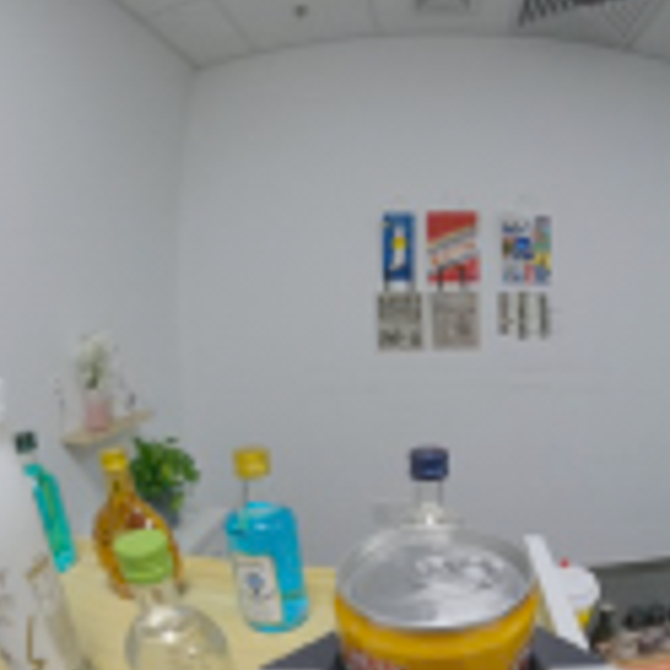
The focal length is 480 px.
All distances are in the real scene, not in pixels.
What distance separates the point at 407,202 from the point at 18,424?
5.315ft

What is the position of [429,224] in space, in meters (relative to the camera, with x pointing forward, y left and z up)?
(1.849, -0.365, 0.455)

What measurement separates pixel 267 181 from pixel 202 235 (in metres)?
0.374

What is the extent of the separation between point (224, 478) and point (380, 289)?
1106 mm

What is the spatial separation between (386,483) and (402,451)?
0.161 metres

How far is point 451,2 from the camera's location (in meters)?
1.543

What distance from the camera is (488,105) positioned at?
1777 millimetres

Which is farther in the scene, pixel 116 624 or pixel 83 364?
pixel 83 364

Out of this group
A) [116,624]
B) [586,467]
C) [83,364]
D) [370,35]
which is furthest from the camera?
[370,35]

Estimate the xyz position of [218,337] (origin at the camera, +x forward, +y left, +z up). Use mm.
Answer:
(2056, 517, -1)

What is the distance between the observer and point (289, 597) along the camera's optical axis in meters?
0.214

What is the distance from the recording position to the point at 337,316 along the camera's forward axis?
1.938 m

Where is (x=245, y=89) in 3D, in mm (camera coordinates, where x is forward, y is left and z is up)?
(2007, 469, 1179)

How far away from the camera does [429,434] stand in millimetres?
1872

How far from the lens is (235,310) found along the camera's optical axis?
203.5 cm

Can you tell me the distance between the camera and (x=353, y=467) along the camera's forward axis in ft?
6.380

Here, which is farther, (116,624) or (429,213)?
(429,213)

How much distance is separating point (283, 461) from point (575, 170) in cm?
177.1

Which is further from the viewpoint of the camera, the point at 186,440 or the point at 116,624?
the point at 186,440

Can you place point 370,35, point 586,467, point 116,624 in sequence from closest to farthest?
point 116,624, point 586,467, point 370,35

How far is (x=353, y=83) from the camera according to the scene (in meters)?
1.898

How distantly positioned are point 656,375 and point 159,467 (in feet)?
6.370

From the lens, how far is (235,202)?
2.024 metres
